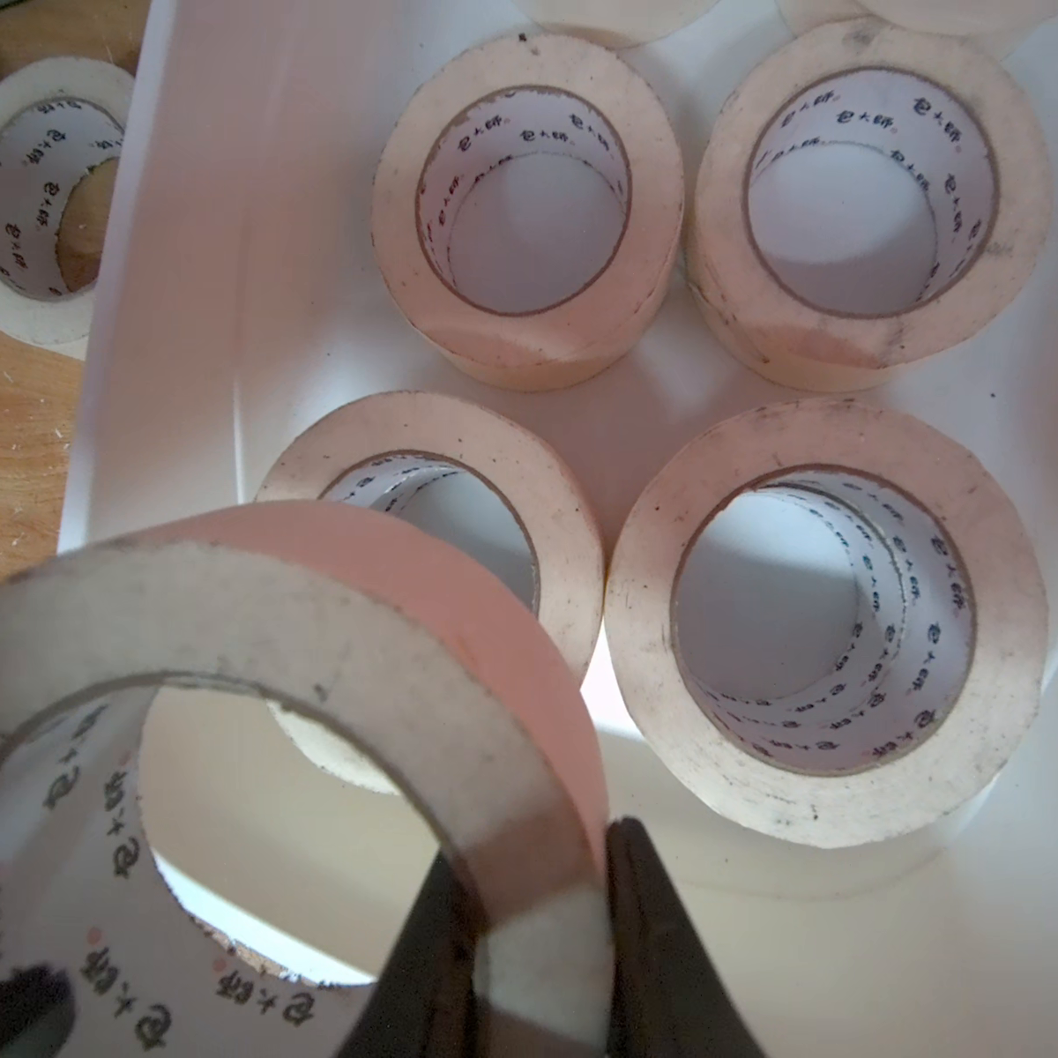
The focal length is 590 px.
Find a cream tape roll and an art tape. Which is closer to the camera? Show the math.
Cream tape roll: pixel (536, 104), depth ≈ 22.4 cm
Art tape: pixel (42, 134), depth ≈ 26.4 cm
Compare the depths: 22.4 < 26.4
Answer: cream tape roll
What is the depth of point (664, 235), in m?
0.209
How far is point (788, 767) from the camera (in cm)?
16.7
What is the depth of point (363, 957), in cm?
17.2
